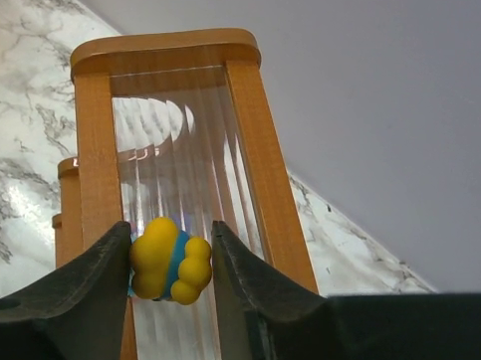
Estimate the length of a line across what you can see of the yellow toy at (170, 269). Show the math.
True size ≈ 2.6 cm
Edges: (166, 299), (176, 226)
Size in pixels = √((176 − 166)² + (299 − 226)²) = 74 px
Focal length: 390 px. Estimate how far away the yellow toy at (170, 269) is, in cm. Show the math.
Distance = focal length × true size ÷ size in pixels = 390 × 2.6 ÷ 74 = 13.7 cm
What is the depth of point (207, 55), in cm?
21.9
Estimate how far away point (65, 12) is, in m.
0.618
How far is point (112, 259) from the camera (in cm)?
10.6
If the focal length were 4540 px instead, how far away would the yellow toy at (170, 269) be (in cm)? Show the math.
Distance = focal length × true size ÷ size in pixels = 4540 × 2.6 ÷ 74 = 159.5 cm
